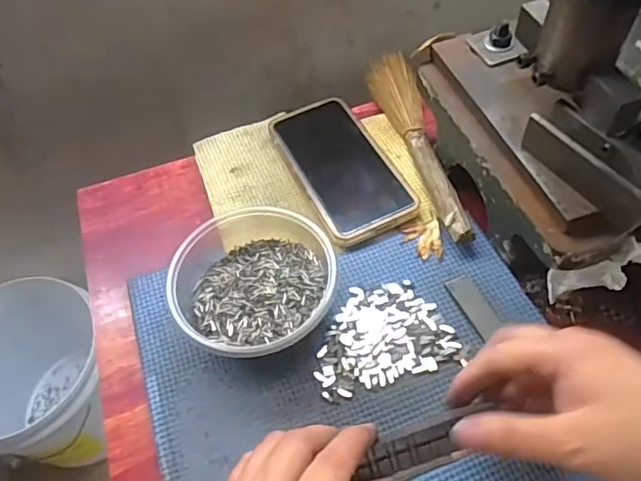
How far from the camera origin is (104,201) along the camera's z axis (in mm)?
492

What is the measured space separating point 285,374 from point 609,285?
0.226m

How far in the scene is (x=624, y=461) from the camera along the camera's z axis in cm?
24.0

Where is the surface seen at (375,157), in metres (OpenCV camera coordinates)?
(0.048, -0.072, 0.467)

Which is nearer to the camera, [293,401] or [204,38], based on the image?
[293,401]

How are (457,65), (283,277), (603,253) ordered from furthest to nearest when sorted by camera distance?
(457,65)
(283,277)
(603,253)

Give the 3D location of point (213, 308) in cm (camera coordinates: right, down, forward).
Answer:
(-7.6, 4.8, 38.2)

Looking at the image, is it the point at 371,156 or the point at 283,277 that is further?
the point at 371,156

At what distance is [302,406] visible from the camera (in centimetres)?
35.5

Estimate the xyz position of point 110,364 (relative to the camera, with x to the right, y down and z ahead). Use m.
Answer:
(-0.154, 0.091, 0.394)

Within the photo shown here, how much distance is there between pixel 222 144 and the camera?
20.03 inches

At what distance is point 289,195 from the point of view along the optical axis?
0.463 metres

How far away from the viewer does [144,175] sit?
1.665ft

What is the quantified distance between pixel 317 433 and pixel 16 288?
0.904 meters

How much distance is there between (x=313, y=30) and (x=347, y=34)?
1.68 inches

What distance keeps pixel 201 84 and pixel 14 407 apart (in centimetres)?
73.7

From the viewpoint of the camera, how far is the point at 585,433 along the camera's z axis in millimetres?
245

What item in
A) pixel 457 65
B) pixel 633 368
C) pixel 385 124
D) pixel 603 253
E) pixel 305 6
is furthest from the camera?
pixel 305 6

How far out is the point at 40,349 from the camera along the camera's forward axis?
1051 mm

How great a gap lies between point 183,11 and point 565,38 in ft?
1.399

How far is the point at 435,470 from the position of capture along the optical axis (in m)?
0.324

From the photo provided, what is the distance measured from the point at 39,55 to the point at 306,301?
464 mm

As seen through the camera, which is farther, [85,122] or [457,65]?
[85,122]
